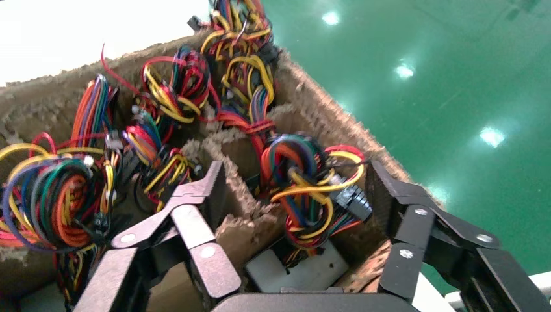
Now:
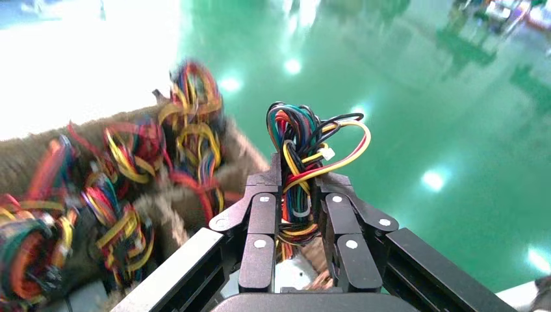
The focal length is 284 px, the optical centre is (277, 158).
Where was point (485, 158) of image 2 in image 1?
out of view
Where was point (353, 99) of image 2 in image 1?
[401, 48]
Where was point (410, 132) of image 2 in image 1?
[469, 81]
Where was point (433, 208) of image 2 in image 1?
[496, 165]
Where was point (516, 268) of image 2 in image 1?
out of view
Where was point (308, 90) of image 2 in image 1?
[350, 41]
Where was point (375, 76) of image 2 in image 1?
[426, 19]
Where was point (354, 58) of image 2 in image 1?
[401, 1]
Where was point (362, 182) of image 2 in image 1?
[413, 138]
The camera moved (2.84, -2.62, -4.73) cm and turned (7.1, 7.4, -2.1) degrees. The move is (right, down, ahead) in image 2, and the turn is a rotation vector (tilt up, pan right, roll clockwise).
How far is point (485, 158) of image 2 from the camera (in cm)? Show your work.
Same point in image 1: out of view, so can't triangulate
Depth by eye ≈ 170.0 cm
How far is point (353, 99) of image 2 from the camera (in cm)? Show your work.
Same point in image 1: (401, 48)
Lens distortion: small
Without the rotation = (401, 48) rotated by (-7.1, -7.4, 2.1) degrees = (359, 94)
Shift in x = 359 − 353 = 6 px, too small to triangulate
Depth by eye ≈ 182.6 cm
